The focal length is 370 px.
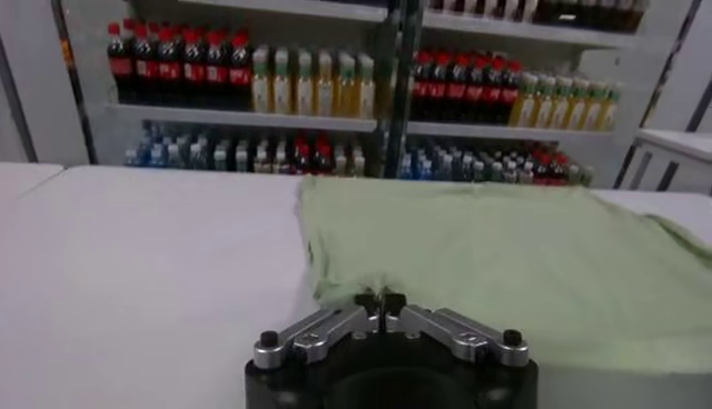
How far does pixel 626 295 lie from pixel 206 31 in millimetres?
1399

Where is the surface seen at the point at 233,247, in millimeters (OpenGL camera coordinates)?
(-143, -43, -425)

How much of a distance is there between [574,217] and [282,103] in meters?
0.99

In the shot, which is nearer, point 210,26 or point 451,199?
point 451,199

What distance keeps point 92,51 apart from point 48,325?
46.31 inches

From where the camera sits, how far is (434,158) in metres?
1.50

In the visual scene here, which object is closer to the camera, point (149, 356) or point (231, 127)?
point (149, 356)

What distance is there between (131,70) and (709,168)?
1.82 metres

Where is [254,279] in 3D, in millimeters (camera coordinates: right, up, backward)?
(-106, -72, -381)

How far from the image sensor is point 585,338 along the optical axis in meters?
0.34

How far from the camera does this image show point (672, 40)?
1273mm

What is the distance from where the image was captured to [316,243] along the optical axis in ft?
1.39

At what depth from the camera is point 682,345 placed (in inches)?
13.41

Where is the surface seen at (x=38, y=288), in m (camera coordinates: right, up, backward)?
(-0.296, -0.072, -0.338)

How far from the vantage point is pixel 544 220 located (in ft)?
1.85

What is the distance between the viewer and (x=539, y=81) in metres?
1.36

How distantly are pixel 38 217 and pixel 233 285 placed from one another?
271mm

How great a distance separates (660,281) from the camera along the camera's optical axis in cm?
44.5

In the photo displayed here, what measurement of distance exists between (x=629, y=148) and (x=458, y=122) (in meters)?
0.70

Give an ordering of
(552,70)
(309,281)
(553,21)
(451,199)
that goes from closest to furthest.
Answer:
(309,281)
(451,199)
(553,21)
(552,70)

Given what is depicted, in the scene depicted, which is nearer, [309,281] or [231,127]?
[309,281]

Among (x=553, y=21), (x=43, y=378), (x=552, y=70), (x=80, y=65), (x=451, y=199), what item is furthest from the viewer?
(x=552, y=70)

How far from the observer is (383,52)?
1232mm
